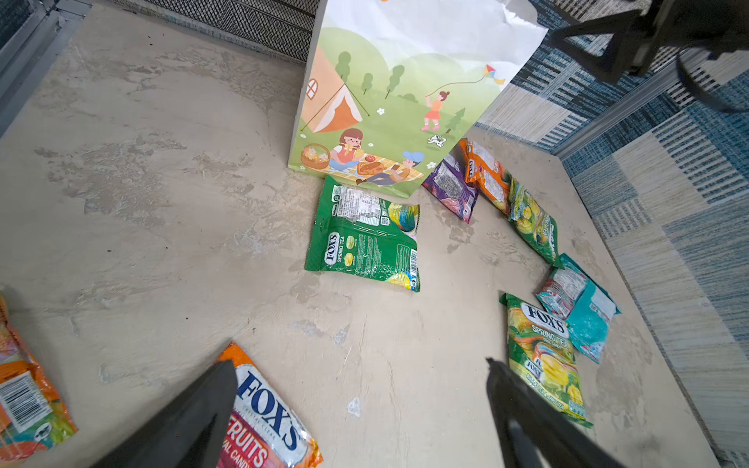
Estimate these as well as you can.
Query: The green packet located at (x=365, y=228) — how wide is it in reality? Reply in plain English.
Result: Around 6.0 inches across.
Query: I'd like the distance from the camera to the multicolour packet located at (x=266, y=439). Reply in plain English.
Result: Roughly 8.7 inches from the viewpoint.
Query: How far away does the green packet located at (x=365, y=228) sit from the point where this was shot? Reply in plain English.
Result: Its depth is about 14.6 inches.
